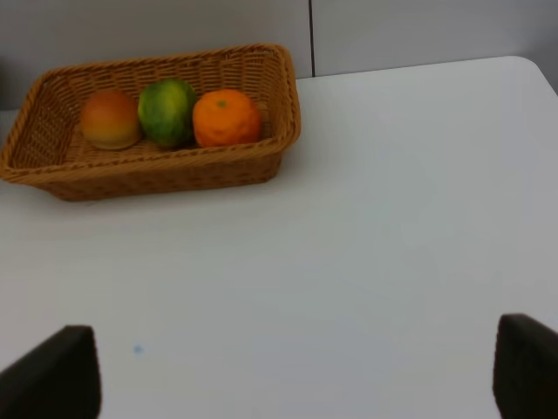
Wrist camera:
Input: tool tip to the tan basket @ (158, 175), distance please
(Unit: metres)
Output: 0.414 m.
